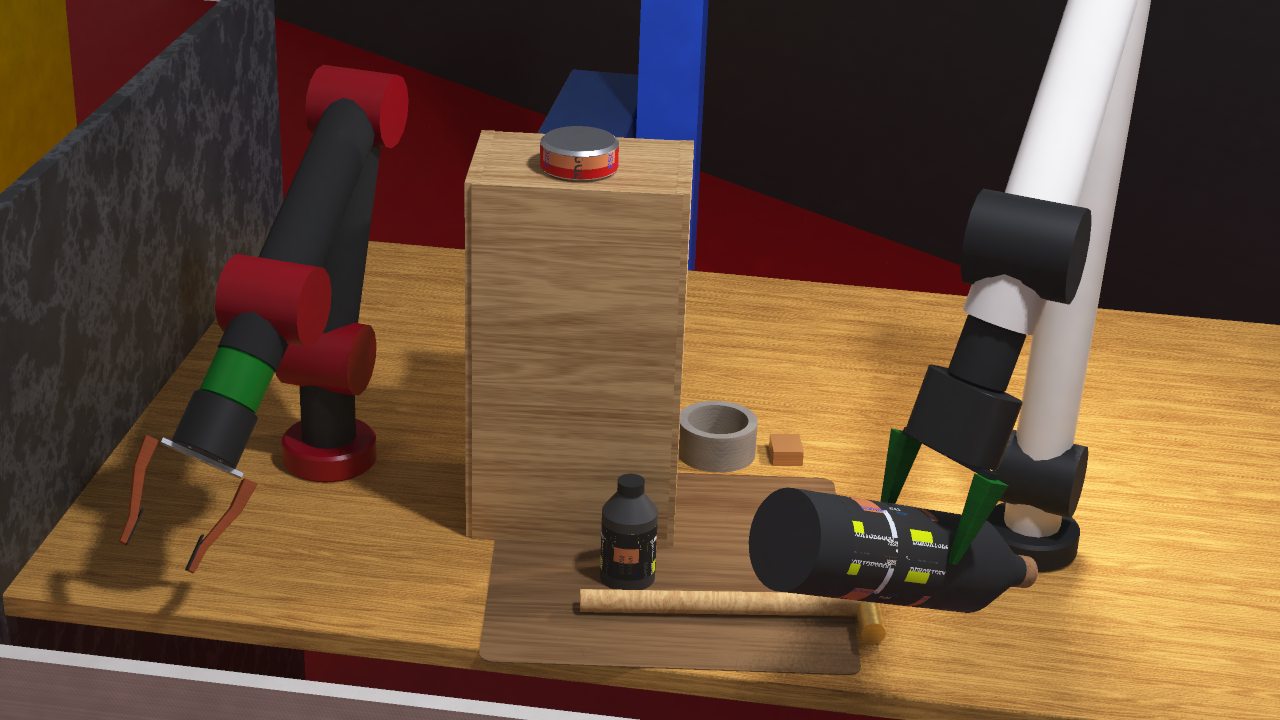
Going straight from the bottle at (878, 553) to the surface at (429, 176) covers 4.07 meters.
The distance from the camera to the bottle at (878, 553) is 1.74 meters.
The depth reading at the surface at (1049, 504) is 2.33 meters.
